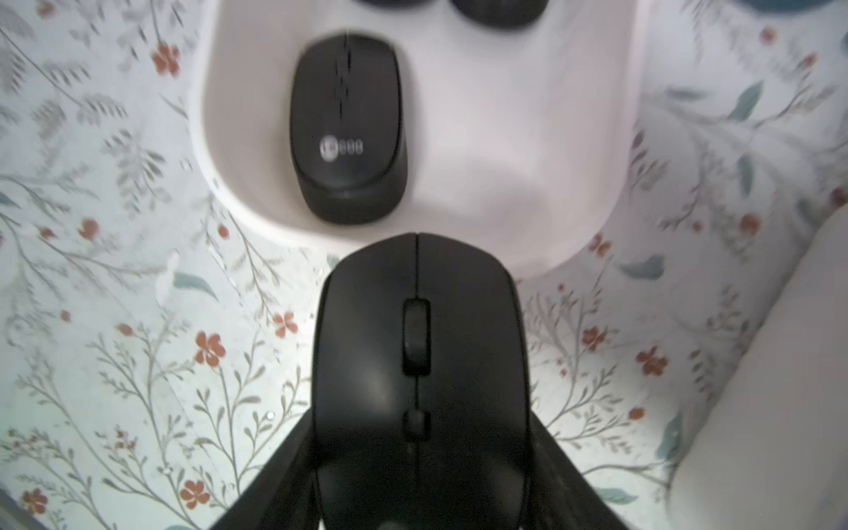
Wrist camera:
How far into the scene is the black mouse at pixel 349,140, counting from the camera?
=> ~0.144 metres
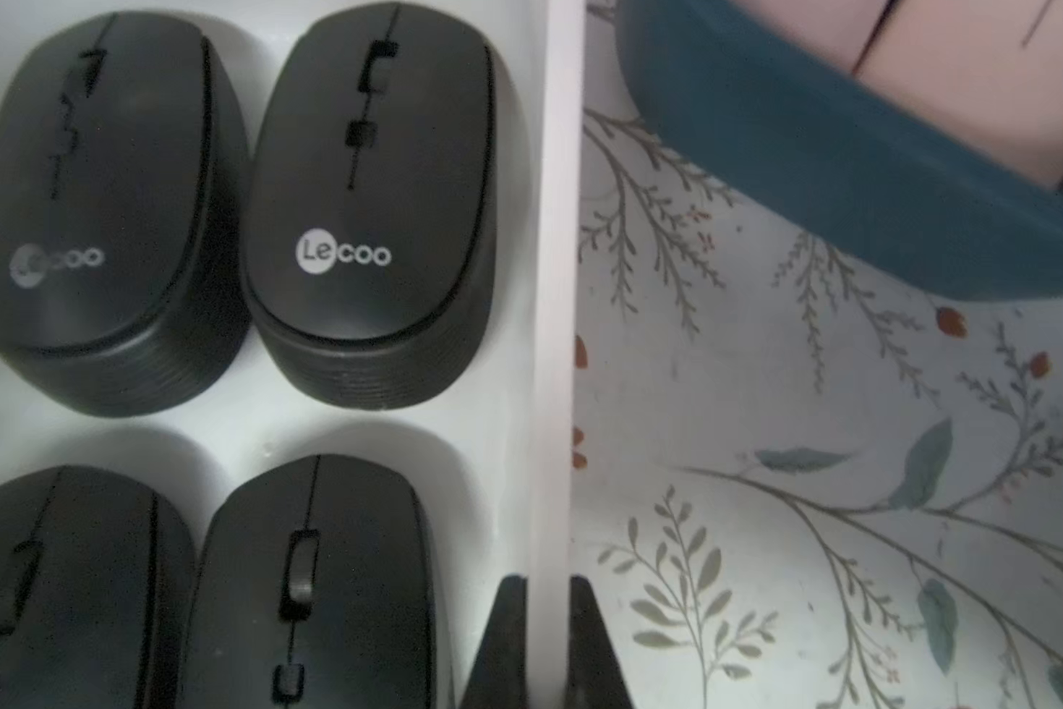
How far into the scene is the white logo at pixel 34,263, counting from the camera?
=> ~0.106 metres
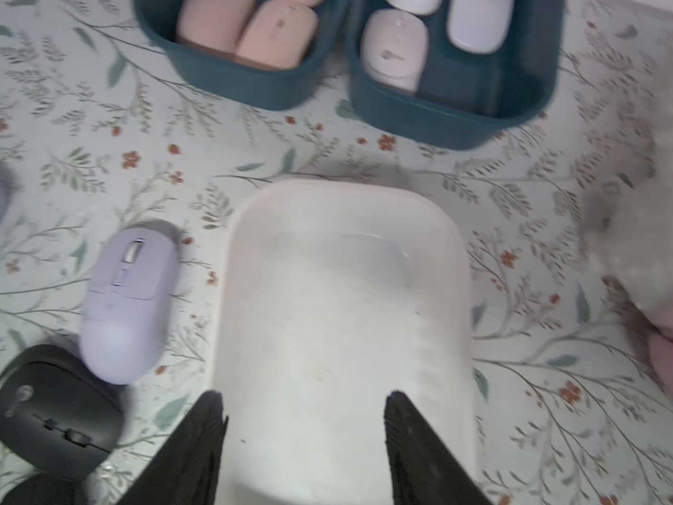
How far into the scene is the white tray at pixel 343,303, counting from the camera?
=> ~0.266 metres
